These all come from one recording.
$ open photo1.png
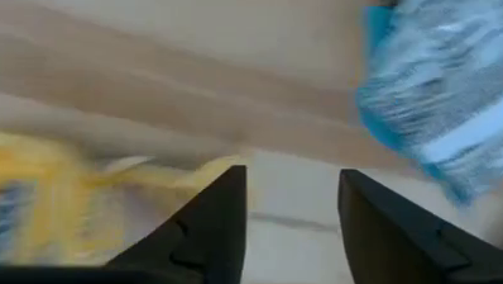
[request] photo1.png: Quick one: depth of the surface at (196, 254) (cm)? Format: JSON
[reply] {"estimate_cm": 6.3}
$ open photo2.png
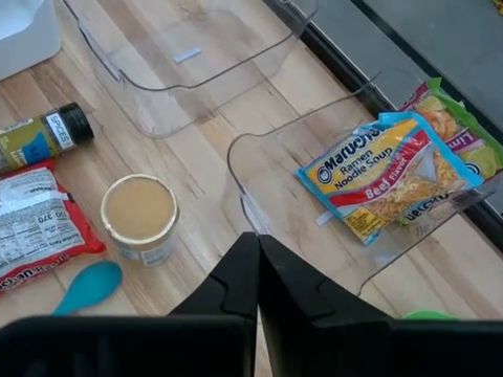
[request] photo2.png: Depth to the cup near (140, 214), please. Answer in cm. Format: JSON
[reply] {"estimate_cm": 25.7}
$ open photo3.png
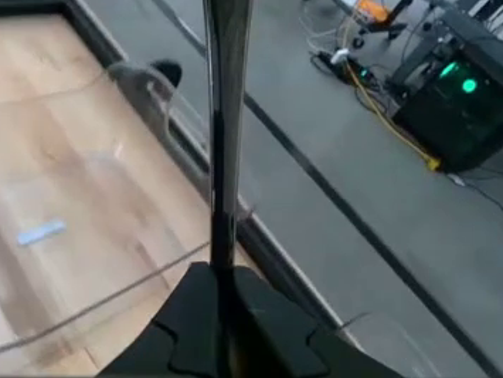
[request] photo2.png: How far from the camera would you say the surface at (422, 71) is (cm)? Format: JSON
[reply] {"estimate_cm": 195.6}
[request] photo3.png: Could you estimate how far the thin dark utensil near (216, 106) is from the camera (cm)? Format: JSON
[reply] {"estimate_cm": 9.4}
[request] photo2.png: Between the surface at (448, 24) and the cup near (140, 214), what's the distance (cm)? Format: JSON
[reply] {"estimate_cm": 254.4}
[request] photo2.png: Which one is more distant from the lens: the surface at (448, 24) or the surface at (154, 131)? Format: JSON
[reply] {"estimate": "surface at (448, 24)"}
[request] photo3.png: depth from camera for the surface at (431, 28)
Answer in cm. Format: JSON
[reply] {"estimate_cm": 322.2}
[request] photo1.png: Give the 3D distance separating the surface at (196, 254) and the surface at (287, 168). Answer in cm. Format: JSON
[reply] {"estimate_cm": 13.1}
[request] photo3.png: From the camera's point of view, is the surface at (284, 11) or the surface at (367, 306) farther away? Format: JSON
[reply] {"estimate": "surface at (284, 11)"}
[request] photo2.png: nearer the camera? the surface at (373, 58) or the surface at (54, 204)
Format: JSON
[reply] {"estimate": "surface at (54, 204)"}
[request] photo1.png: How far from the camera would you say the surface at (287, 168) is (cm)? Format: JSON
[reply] {"estimate_cm": 19.2}
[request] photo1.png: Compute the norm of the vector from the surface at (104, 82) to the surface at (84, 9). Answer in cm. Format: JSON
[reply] {"estimate_cm": 2.9}
